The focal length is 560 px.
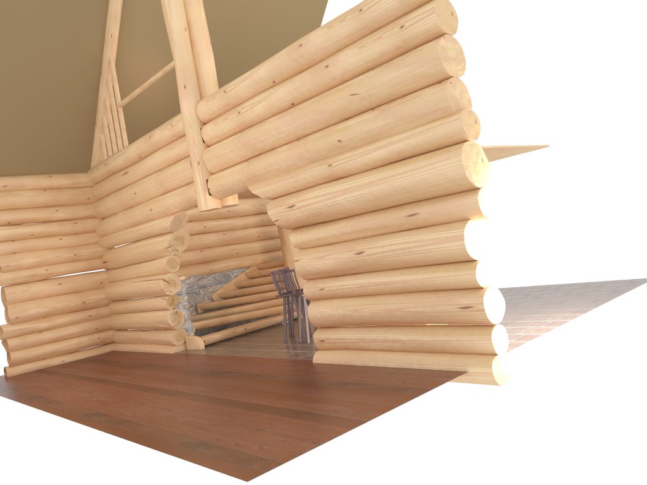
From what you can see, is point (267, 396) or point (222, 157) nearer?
point (267, 396)

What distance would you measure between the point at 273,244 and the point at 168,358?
489 centimetres

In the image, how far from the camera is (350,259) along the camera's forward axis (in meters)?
7.29

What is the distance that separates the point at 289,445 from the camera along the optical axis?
187 inches

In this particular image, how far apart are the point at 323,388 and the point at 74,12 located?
31.8 ft

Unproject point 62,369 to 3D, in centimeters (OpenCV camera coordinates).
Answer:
(-555, 270, 1192)

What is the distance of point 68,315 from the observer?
1308cm

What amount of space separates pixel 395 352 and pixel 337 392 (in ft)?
3.73

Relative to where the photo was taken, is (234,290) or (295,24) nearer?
(234,290)

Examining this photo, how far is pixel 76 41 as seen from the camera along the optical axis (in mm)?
11902

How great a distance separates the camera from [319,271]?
7.81m

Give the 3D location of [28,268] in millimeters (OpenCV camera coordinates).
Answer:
(-6669, 578, 12650)

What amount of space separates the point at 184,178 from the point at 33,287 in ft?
16.8

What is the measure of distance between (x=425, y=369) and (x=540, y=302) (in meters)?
4.15

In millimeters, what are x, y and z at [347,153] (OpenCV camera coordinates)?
(315, -1157, 7250)

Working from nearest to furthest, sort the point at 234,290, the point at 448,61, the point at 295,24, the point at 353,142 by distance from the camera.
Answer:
the point at 448,61 → the point at 353,142 → the point at 234,290 → the point at 295,24

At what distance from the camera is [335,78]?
7.31 meters

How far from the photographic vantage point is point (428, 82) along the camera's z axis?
247 inches

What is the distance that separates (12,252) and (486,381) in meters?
10.9

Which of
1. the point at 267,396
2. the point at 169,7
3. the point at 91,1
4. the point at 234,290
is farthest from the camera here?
the point at 234,290

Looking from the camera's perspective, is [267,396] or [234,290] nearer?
[267,396]

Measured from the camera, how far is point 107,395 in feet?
27.0

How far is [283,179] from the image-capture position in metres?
8.20
